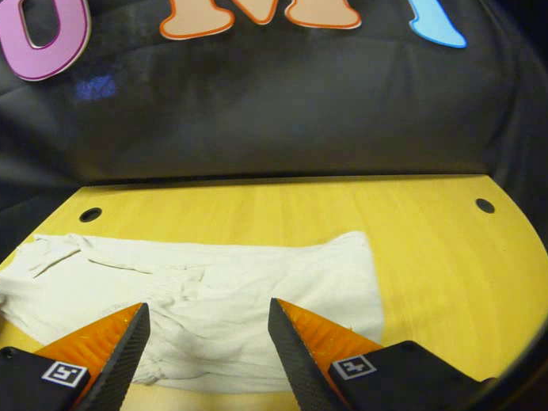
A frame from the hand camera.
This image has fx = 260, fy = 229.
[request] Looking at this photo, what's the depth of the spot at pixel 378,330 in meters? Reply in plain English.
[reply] 0.282 meters or so.
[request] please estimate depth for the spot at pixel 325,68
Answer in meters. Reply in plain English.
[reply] Somewhere near 0.389 meters.
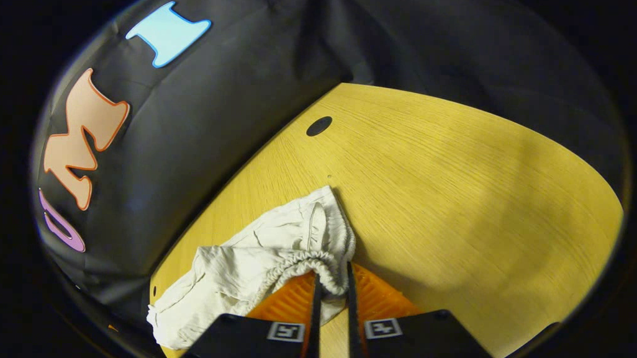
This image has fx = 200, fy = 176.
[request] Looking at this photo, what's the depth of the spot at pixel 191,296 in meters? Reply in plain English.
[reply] 0.211 meters or so.
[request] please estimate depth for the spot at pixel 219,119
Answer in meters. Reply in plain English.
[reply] Somewhere near 0.324 meters.
